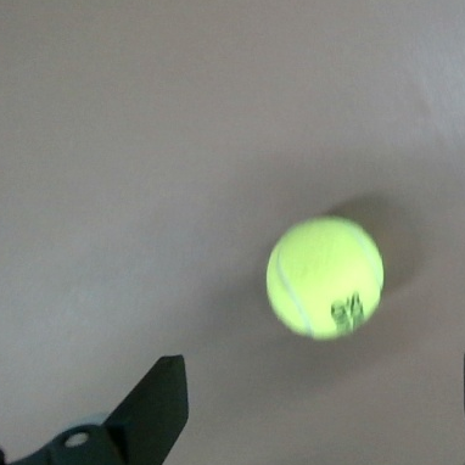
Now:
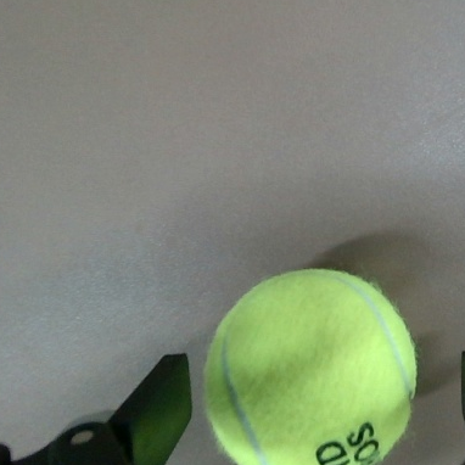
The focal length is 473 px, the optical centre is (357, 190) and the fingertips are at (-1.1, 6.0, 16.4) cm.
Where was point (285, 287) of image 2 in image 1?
[308, 230]
